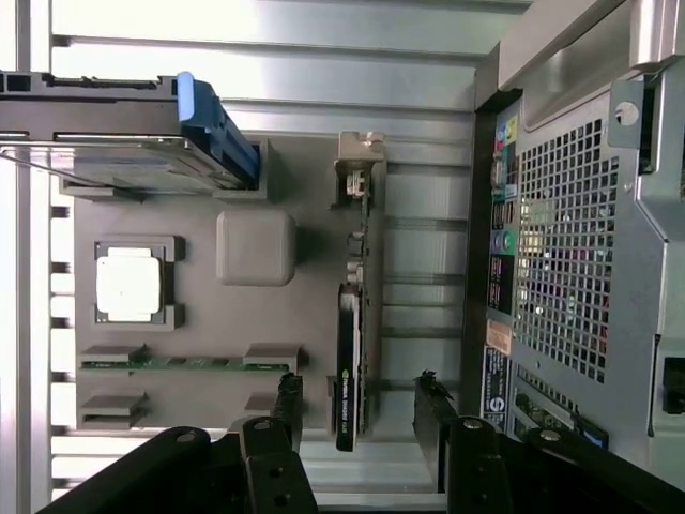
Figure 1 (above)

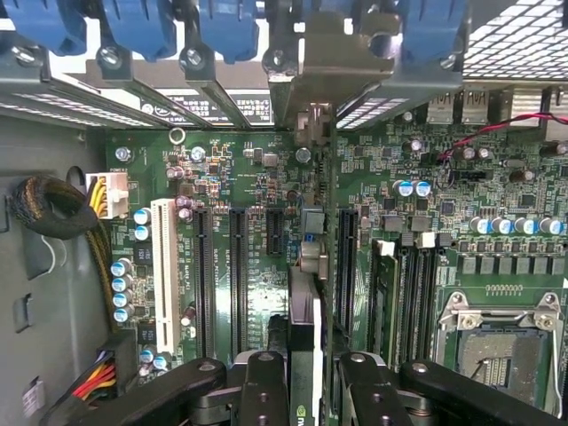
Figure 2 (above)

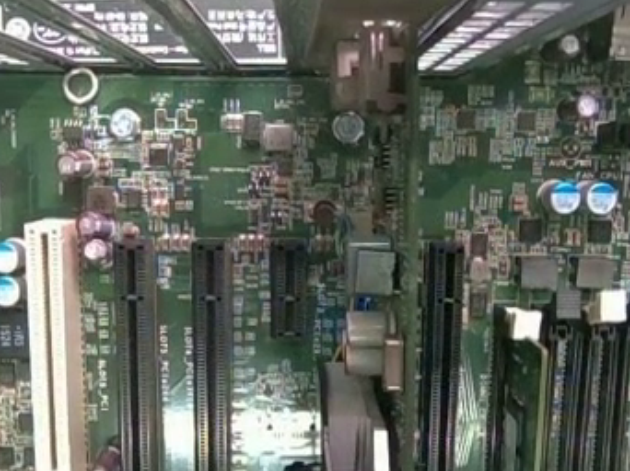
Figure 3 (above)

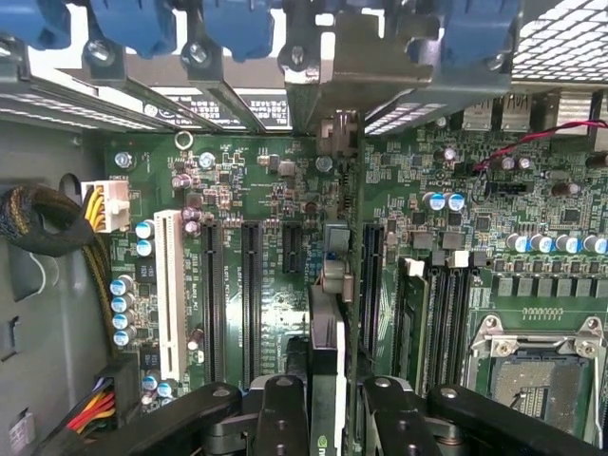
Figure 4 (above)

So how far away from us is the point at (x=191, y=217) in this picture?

18.4 cm

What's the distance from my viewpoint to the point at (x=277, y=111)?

18.6 cm

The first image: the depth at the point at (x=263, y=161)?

25.6 cm

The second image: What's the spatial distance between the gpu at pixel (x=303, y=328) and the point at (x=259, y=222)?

8.5 cm

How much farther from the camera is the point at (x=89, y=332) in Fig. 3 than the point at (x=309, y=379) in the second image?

7.0 cm

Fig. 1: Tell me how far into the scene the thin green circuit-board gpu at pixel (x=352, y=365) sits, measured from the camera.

22.7 cm

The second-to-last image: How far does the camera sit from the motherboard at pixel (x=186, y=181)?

19.3 cm

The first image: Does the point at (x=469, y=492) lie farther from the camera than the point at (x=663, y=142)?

No

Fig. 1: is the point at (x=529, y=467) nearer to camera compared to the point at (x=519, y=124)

Yes

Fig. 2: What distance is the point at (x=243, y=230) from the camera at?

19.9 cm

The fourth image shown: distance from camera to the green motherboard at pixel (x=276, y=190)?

18.9 cm

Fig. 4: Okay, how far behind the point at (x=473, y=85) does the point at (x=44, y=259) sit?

7.1 cm

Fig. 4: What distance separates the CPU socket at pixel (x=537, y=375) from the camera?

20.3 cm

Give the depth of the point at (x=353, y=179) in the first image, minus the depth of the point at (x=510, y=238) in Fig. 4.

3.1 cm

